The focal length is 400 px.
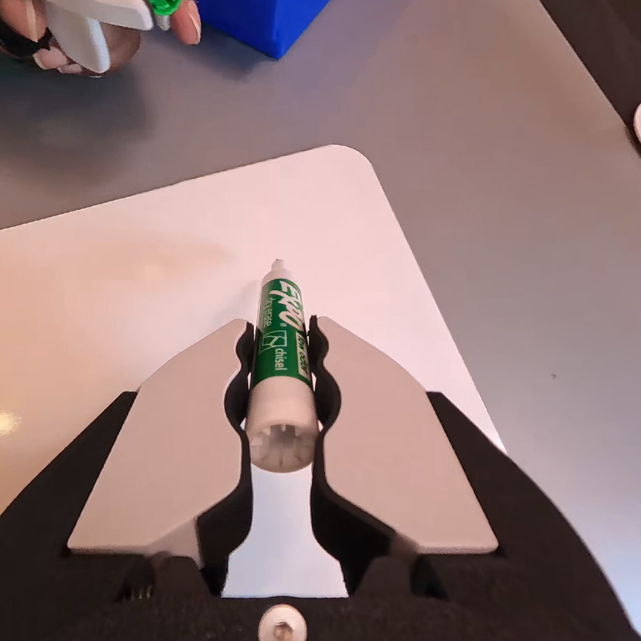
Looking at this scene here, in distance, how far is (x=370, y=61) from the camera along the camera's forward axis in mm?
281

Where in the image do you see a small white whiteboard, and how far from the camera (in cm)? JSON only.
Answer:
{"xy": [124, 295], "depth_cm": 20.2}

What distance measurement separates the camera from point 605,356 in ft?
0.738

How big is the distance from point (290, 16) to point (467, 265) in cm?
17.7

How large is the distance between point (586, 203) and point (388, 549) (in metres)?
0.264

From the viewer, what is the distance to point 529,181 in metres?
0.260

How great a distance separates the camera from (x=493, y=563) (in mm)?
61

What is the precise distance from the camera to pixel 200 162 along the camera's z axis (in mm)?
237

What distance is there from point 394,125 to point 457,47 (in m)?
0.081

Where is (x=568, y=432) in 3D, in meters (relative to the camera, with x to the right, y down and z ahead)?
(0.120, 0.056, 0.208)

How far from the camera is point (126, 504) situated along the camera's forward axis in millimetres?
64

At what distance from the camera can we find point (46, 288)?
19.7 cm

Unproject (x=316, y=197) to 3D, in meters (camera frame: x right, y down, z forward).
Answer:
(-0.004, -0.069, 0.238)

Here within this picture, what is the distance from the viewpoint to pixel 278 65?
0.270 metres

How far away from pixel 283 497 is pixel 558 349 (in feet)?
0.528

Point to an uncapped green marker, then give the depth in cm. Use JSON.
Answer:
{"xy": [281, 352], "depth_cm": 11.1}
